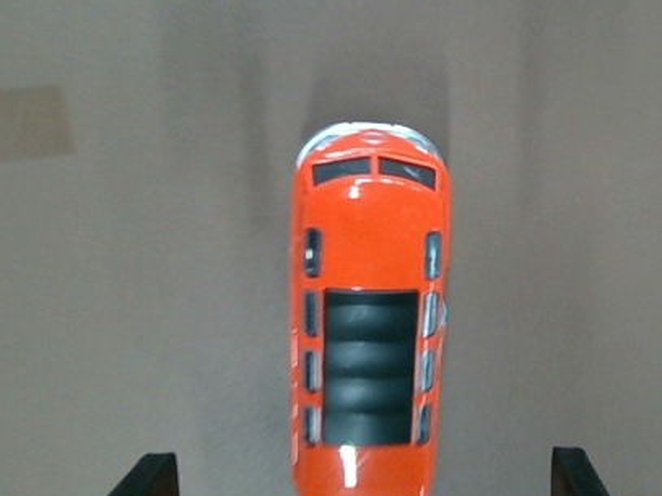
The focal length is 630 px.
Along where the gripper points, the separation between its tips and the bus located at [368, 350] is 2.2 centimeters.
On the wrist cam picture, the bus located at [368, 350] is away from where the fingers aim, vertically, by 2.4 centimeters up.
